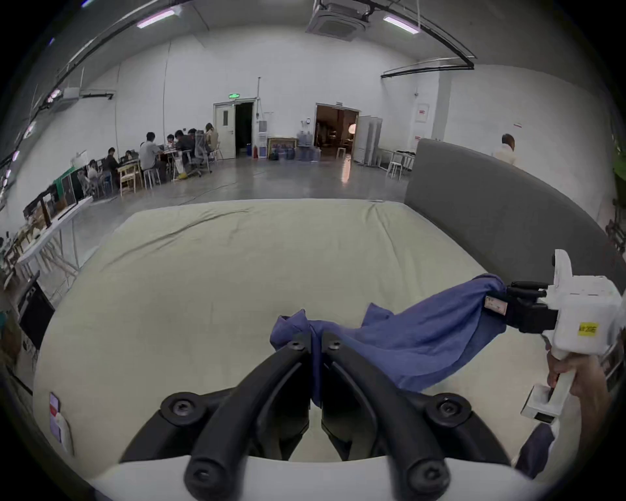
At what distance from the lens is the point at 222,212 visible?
882 mm

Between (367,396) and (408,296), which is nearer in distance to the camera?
(367,396)

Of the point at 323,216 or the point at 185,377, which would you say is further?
the point at 323,216

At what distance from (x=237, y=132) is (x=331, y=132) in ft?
12.131

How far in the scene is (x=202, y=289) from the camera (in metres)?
0.472

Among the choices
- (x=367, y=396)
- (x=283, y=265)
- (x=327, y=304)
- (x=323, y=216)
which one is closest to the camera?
(x=367, y=396)

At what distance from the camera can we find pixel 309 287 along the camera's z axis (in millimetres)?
524

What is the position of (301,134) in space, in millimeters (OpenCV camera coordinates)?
(-400, -3925, 5453)

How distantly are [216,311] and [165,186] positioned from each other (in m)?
4.280

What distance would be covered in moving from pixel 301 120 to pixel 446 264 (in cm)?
672.6

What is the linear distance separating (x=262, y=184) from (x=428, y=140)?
2.882 metres

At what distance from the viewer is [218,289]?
1.579 ft

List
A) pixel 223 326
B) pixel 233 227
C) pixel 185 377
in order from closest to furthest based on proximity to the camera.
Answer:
pixel 185 377 < pixel 223 326 < pixel 233 227

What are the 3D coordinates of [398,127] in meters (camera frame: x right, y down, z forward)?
(3.554, -5.188, 6.126)

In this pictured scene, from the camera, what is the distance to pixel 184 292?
1.482 feet

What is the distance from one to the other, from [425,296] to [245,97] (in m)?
7.099

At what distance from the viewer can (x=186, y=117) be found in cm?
424.1

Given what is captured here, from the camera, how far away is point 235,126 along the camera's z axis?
523.0 cm

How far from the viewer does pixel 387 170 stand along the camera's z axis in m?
5.404

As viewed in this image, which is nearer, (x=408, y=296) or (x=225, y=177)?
(x=408, y=296)

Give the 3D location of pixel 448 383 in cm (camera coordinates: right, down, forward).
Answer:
(31.3, 30.7, 28.2)

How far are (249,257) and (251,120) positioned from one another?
6.608m

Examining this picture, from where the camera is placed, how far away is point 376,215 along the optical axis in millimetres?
1004
